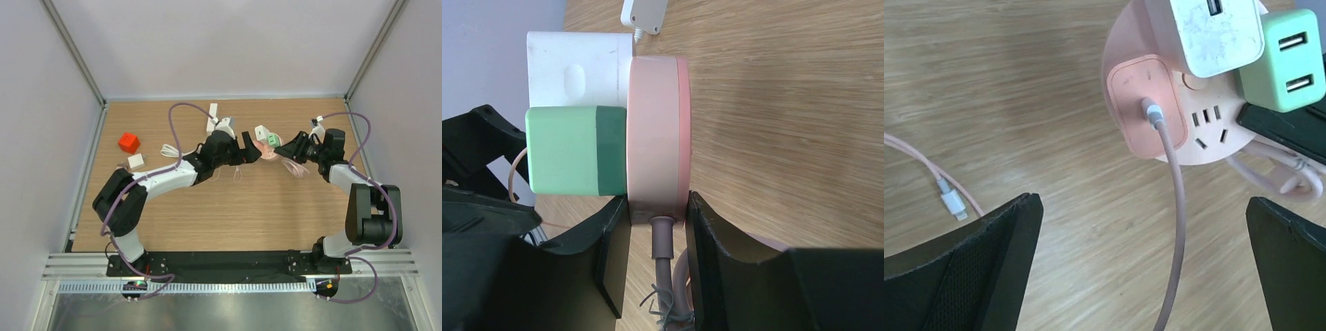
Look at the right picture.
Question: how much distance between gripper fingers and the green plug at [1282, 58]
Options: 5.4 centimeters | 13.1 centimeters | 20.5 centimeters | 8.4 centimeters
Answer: 8.4 centimeters

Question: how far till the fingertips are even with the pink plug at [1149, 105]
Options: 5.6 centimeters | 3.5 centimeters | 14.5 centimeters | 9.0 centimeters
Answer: 3.5 centimeters

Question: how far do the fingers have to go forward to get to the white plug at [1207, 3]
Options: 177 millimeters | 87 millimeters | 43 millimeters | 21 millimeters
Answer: 43 millimeters

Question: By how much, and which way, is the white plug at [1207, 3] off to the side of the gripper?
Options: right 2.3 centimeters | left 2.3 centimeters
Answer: right 2.3 centimeters

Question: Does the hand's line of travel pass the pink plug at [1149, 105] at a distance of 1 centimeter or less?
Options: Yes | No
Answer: No

